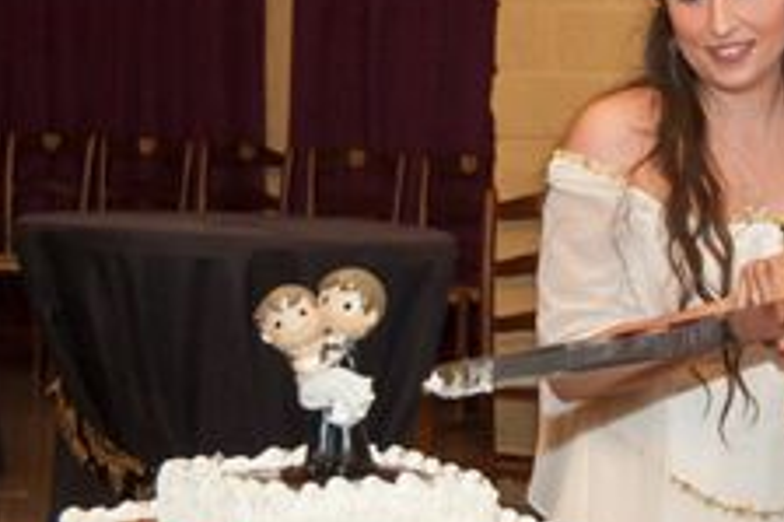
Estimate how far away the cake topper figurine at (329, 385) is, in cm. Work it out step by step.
Opposite edges: (305, 284), (361, 477)
Real size ≈ 15.8 cm
Size in the image = √((361 − 305)² + (477 − 284)²) = 201 px
Focal length ≈ 2500 px
Distance = focal length × real size ÷ size in the image = 2500 × 15.8 ÷ 201 = 196.5 cm
